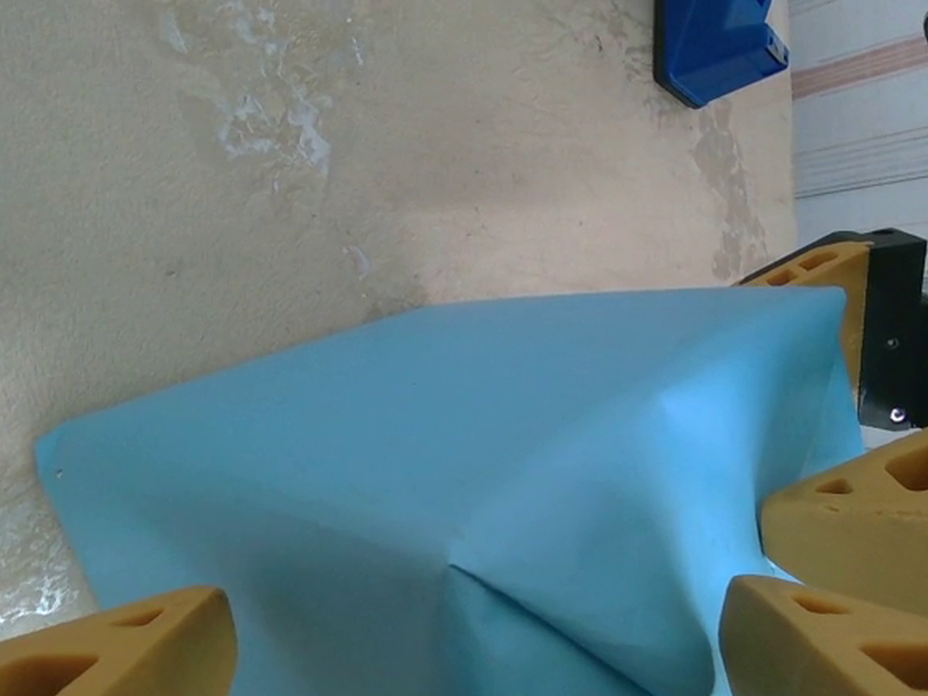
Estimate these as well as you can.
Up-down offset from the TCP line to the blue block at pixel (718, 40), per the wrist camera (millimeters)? You need 92 millimetres up.
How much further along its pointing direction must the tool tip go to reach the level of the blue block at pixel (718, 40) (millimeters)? The blue block at pixel (718, 40): 364 millimetres.
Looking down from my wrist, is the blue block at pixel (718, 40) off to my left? Nope
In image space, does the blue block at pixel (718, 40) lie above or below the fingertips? The blue block at pixel (718, 40) appears above the fingertips in the camera image.
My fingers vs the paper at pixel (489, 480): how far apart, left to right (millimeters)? Close to 2 millimetres right.
